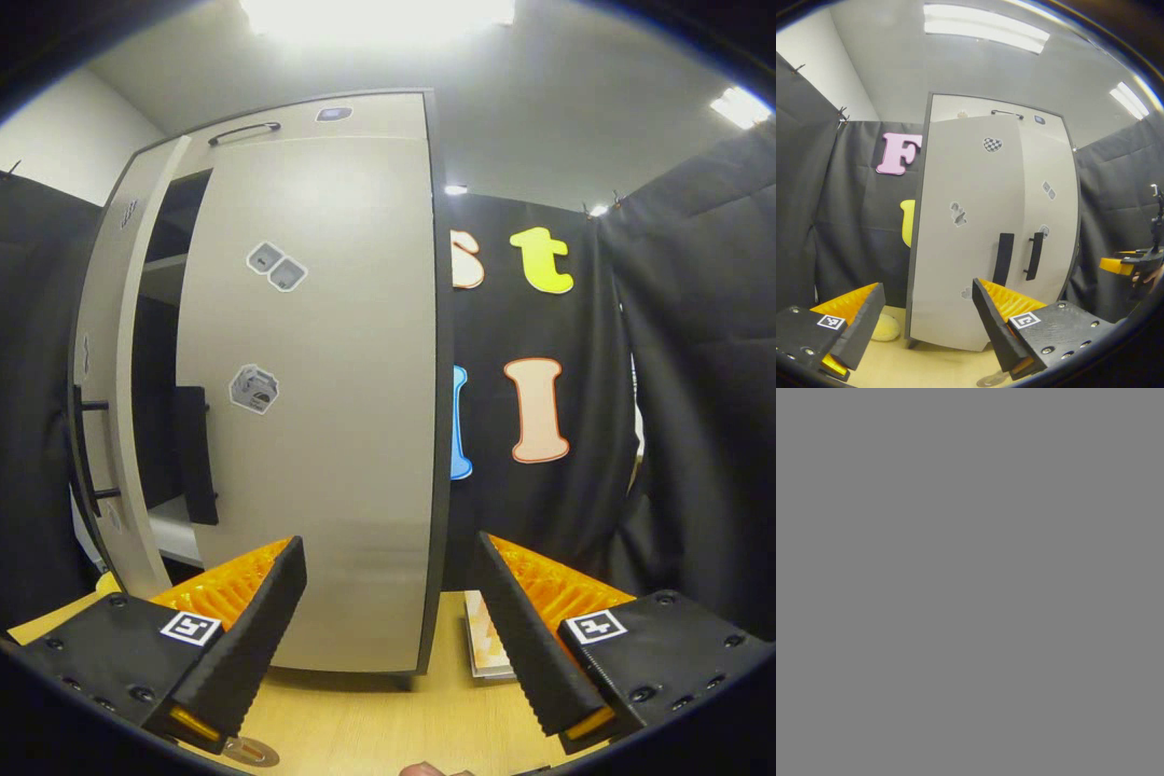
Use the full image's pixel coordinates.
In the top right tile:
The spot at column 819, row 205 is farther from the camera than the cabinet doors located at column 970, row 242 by 32.3 cm.
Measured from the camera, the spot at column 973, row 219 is 42.0 cm away.
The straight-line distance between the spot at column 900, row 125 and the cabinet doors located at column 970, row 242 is 110.7 cm.
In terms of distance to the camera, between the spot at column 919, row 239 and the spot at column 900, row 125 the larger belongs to the spot at column 900, row 125.
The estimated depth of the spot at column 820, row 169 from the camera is 74.3 cm.
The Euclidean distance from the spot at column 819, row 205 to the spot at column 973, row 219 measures 94.8 cm.
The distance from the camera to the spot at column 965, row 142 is 46.0 cm.
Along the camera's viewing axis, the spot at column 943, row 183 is 45.3 cm out.
